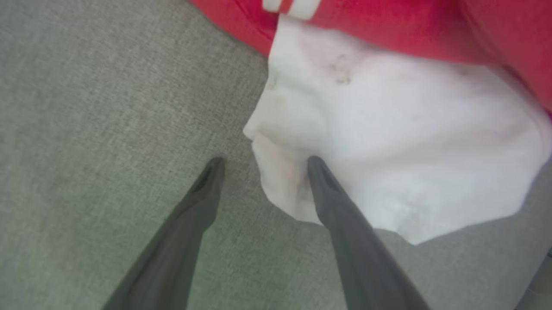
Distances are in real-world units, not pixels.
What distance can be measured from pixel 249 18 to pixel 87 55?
7.4 centimetres

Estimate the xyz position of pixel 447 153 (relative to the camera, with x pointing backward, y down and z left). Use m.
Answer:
(-0.096, 0.003, -0.081)

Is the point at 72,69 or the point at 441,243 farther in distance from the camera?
the point at 441,243

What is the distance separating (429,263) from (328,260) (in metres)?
0.062

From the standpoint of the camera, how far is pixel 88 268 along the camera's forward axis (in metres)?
0.098

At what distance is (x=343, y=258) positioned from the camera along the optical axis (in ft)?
0.219

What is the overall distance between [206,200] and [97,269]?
0.075 metres

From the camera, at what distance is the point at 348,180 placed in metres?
0.098

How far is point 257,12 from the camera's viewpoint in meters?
0.086

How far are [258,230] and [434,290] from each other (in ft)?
0.374

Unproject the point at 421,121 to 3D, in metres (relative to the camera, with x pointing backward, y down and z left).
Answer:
(-0.096, -0.012, -0.068)

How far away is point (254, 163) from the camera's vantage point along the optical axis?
0.098 meters

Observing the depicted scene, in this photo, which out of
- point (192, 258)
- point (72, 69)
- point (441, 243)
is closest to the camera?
point (192, 258)

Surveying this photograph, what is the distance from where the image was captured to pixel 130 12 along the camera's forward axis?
8.9 cm

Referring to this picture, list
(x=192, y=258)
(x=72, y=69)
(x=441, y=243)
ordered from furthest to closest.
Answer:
(x=441, y=243)
(x=72, y=69)
(x=192, y=258)

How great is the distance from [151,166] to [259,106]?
56 millimetres

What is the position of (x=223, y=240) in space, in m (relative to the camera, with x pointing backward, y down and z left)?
(-0.100, 0.044, 0.024)

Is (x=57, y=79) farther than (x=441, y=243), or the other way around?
(x=441, y=243)

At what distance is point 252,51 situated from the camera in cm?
9.3

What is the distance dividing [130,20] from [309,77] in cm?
8.2

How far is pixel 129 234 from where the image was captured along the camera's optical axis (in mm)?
97

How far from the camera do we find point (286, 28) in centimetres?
8.7
